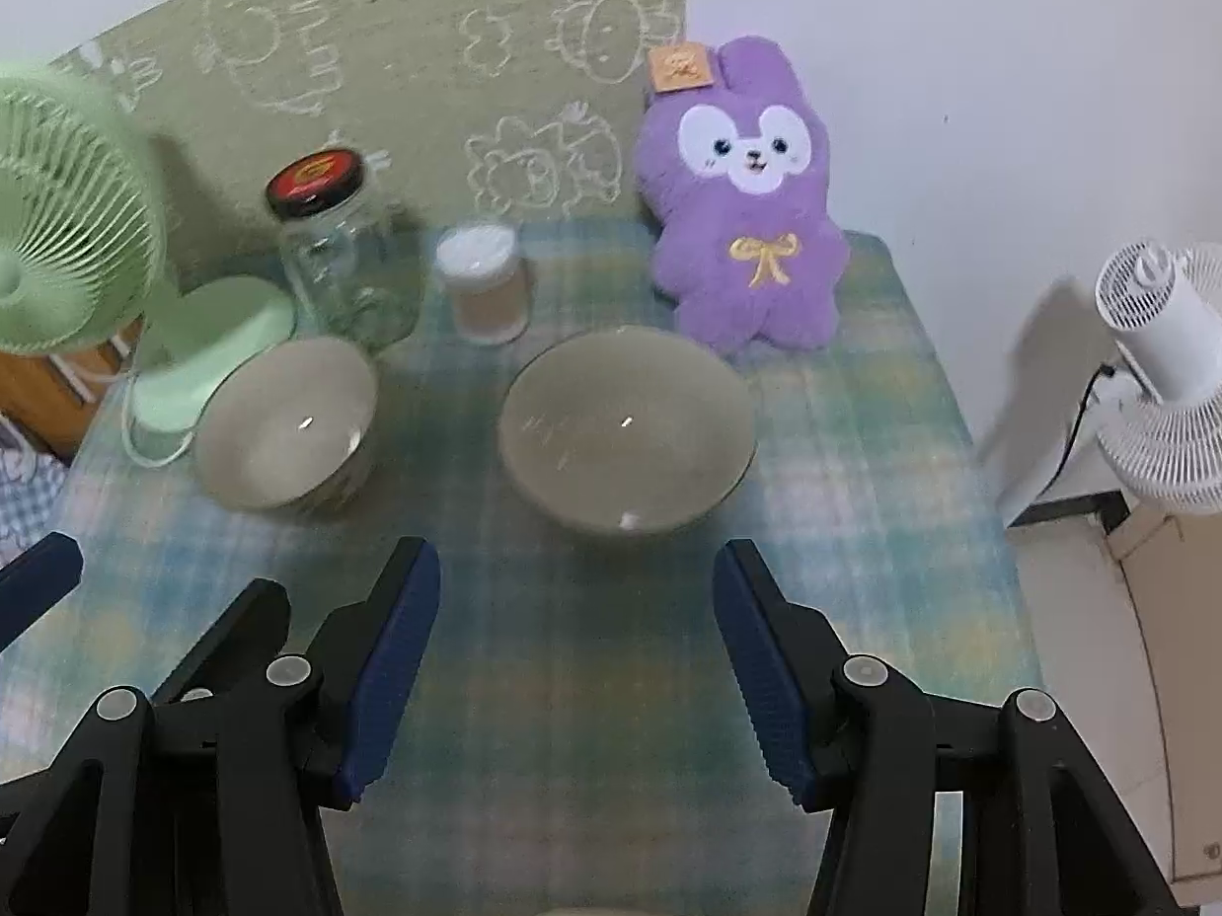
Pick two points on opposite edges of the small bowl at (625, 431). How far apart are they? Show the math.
Physical span ~ 12.6 cm
Edge pixels: (498, 441), (754, 421)
Apparent span = sqrt((754 - 498)**2 + (441 - 421)**2) = 257 px
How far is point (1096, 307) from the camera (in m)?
0.55
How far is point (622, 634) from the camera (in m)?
0.30
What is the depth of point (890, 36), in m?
0.36
